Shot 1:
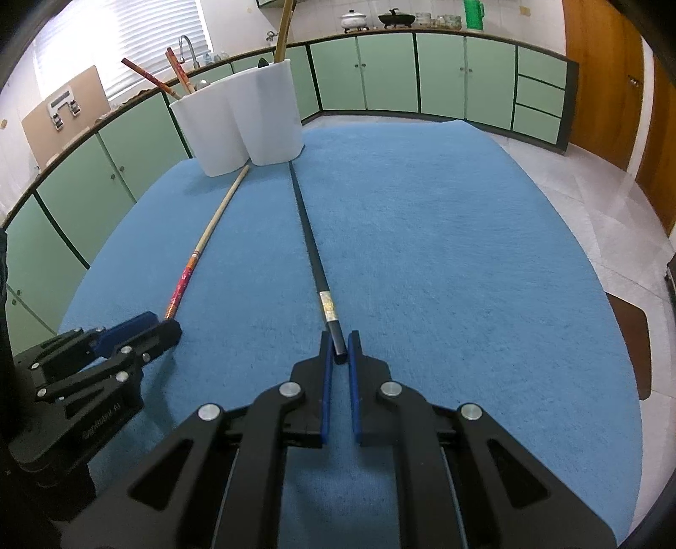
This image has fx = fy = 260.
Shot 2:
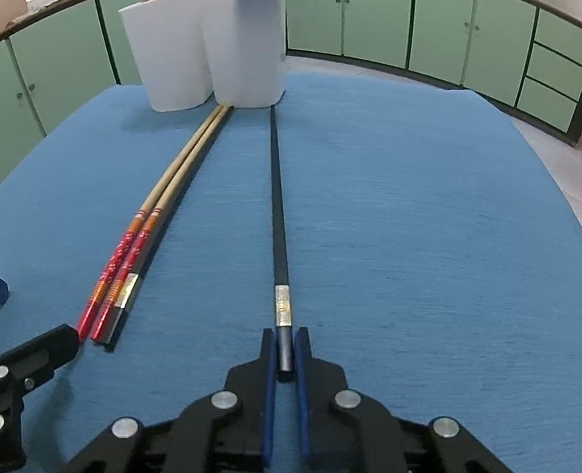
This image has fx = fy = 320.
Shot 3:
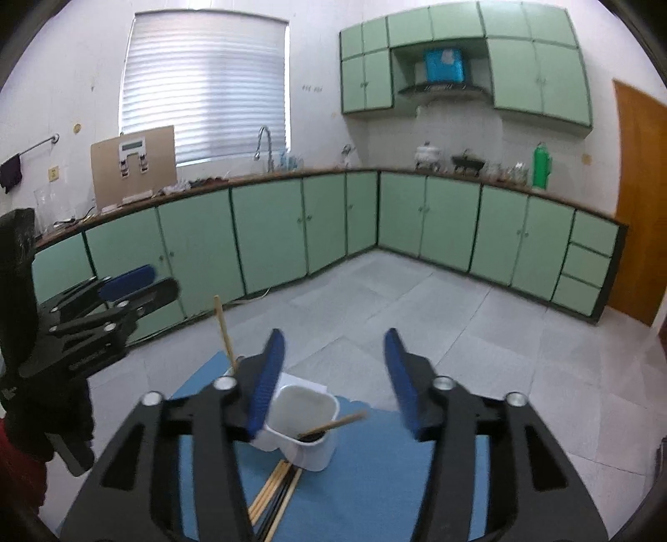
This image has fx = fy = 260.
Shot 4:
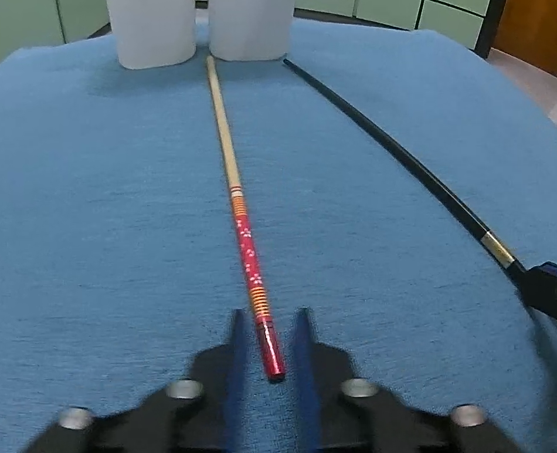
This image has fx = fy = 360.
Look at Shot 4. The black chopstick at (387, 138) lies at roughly 206 mm from the camera.
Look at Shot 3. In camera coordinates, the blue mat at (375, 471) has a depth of 276 mm.
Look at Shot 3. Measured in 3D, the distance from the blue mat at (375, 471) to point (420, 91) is 2344 mm.
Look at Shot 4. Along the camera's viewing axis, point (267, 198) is 172 mm out.
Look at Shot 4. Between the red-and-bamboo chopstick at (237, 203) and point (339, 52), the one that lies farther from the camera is point (339, 52).
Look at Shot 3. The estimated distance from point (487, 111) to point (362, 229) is 1664 mm.
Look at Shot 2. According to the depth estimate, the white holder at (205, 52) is 256 mm from the camera.
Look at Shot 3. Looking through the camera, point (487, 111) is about 1647 mm away.
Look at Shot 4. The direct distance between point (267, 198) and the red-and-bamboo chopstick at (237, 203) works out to 15 mm.
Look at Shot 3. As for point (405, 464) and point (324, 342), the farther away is point (324, 342).
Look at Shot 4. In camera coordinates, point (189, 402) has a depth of 73 mm.
